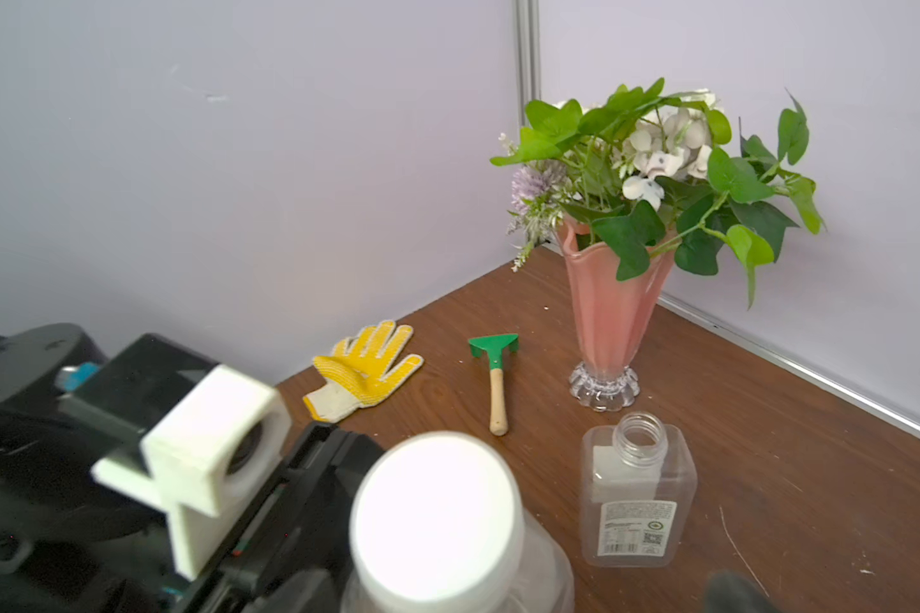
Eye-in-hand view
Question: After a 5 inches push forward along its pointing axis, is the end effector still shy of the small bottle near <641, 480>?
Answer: Yes.

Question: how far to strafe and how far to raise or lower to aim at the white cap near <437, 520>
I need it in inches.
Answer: Shift it 0.5 inches to the left and 0.6 inches up.

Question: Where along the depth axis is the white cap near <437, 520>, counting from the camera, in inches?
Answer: Roughly 3.7 inches from the viewpoint.

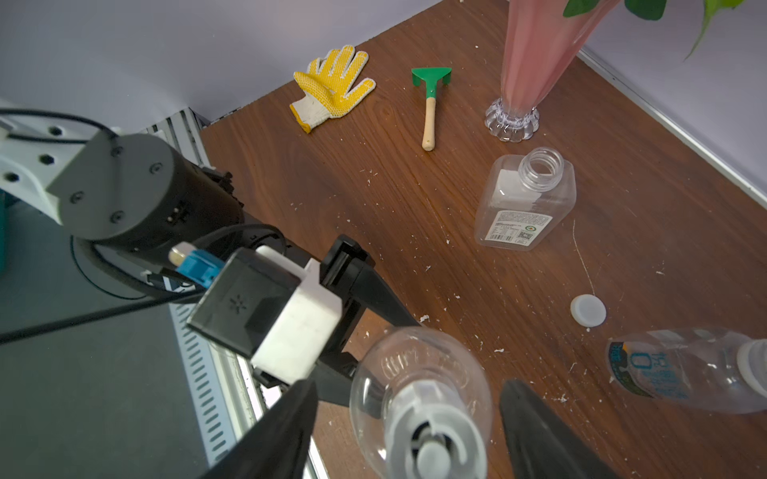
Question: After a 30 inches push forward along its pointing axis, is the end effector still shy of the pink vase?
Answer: No.

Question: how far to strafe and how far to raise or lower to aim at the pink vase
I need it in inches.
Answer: Shift it 6.8 inches to the right and 5.8 inches up.

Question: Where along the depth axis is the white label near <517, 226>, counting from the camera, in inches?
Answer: Roughly 13.5 inches from the viewpoint.

